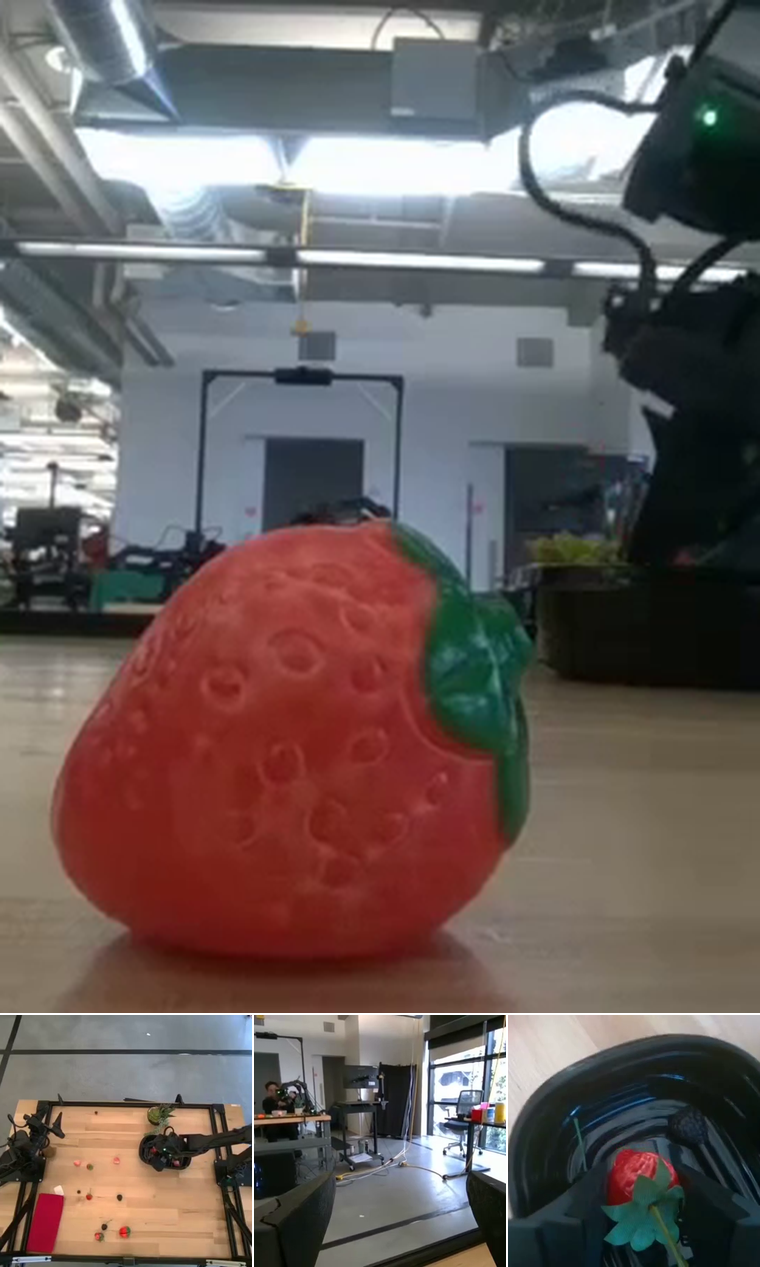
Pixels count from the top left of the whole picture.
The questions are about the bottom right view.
1. Can the hand, opened 6.5 cm, get around the dark berry @ [689, 1126]?
yes
2. Of the dark berry @ [689, 1126] and the black oval tupperware @ [539, 1120], which lies nearer to the camera?
black oval tupperware
3. what is distance between the black oval tupperware @ [539, 1120] and the dark berry @ [689, 1126]
(Unit: centimetres)
9.5
